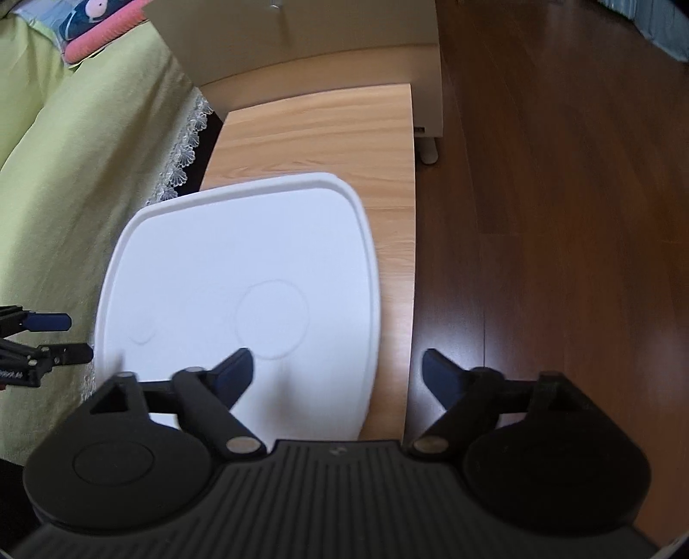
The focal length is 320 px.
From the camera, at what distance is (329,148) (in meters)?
0.400

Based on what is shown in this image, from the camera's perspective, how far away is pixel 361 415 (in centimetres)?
18.4

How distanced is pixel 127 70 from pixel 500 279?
769mm

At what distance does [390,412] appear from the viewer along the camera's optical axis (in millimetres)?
280

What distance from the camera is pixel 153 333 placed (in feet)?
0.820

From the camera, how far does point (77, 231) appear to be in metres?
0.371

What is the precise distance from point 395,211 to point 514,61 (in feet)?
2.655

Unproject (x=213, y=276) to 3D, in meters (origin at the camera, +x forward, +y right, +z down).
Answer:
(0.248, -0.100, 0.001)

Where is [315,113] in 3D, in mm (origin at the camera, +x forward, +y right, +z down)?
(433, -31, -242)

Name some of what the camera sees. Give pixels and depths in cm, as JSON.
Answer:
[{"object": "table", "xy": [327, 137], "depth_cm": 40.9}]

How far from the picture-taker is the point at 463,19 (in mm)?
830

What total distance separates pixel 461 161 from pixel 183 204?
530mm

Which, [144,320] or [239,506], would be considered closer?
[239,506]

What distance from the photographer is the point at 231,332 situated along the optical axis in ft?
0.746

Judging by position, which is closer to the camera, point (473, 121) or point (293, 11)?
point (293, 11)

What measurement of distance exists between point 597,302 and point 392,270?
0.406 metres

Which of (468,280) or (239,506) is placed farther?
(468,280)

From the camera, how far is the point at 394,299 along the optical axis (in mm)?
315
